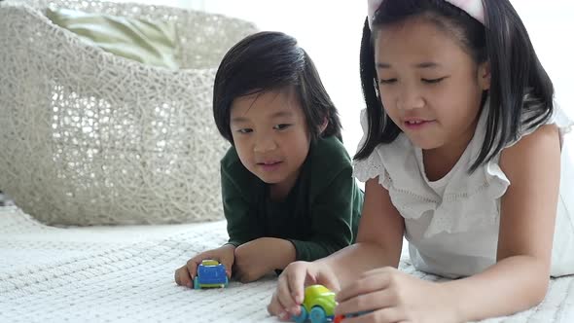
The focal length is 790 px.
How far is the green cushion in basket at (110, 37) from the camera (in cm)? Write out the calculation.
Edge pixels: (44, 15), (176, 37)
Actual size ≈ 33.6 cm
Size in pixels = √((176 - 44)² + (37 - 15)²) = 134 px
Distance = focal length · actual size / size in pixels = 790 · 33.6 / 134 = 198.1 cm
